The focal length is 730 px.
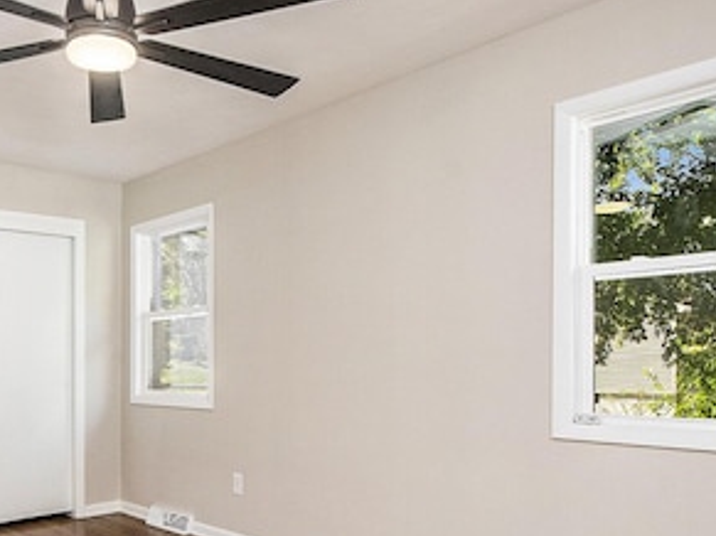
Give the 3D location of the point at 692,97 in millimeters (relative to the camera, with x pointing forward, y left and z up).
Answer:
(2992, -1178, 601)

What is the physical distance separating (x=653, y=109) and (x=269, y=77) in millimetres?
1484

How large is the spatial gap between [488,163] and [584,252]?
574mm

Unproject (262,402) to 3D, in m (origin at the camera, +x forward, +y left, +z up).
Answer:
(4.29, 0.59, -0.81)

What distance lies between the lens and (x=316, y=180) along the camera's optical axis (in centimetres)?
414

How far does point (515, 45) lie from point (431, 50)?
35 cm

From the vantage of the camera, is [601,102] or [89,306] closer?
[601,102]

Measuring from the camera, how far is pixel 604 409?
3.08 m

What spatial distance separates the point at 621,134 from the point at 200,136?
94.1 inches

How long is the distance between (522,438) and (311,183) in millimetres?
1816

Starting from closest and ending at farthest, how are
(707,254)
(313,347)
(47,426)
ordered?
1. (707,254)
2. (313,347)
3. (47,426)

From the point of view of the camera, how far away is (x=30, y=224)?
193 inches

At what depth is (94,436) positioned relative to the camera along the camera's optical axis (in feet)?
16.7

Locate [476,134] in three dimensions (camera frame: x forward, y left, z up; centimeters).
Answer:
(347, -49, 58)

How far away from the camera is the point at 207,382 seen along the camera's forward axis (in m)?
4.65

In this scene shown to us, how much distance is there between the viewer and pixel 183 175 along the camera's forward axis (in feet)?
16.3

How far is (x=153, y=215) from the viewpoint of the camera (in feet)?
17.0

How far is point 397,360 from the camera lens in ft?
12.0

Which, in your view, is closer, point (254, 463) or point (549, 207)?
point (549, 207)

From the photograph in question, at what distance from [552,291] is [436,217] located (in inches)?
26.8

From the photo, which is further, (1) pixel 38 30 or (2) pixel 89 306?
(2) pixel 89 306

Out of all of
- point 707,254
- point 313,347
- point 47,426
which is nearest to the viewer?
point 707,254

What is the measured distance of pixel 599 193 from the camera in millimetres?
3214
